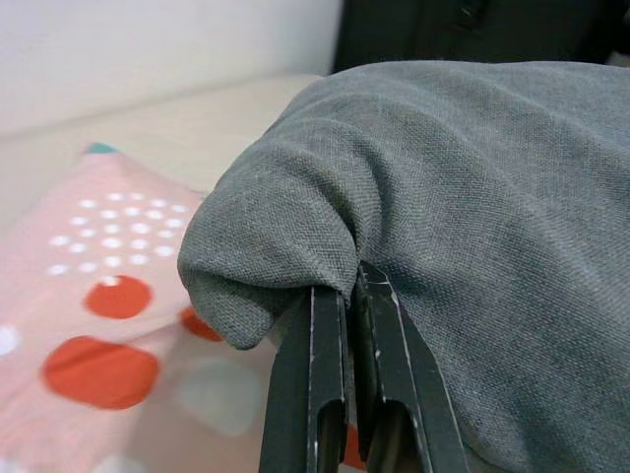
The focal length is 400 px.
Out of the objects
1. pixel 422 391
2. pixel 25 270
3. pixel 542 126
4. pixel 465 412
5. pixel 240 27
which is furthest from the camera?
pixel 240 27

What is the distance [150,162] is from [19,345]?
0.414 m

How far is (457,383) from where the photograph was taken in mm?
93

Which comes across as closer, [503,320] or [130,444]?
[503,320]

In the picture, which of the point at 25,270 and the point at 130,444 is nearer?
the point at 130,444

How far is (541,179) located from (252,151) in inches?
3.34

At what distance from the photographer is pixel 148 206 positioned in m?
0.621

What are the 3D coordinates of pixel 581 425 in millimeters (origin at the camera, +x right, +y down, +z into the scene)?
(55, 40, 84)

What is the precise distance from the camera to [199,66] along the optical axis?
824 millimetres

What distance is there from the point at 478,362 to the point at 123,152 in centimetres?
80.7

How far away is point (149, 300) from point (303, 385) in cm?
46.9

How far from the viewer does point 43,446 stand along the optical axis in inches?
13.79

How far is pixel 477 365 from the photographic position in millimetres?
94

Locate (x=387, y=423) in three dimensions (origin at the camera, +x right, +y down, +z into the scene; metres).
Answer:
(0.011, 0.032, 0.068)

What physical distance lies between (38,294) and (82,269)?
5.4cm

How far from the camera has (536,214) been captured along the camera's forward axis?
0.103 meters

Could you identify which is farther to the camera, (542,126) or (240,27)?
(240,27)

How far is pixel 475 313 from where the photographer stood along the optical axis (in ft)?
0.316

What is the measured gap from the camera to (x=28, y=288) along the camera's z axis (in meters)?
0.480

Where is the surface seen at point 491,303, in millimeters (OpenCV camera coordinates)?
(41, 16, 96)

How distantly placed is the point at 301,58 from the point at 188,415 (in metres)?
0.754

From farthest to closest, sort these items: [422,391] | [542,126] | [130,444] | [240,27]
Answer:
[240,27] > [130,444] > [542,126] > [422,391]

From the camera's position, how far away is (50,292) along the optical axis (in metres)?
0.482
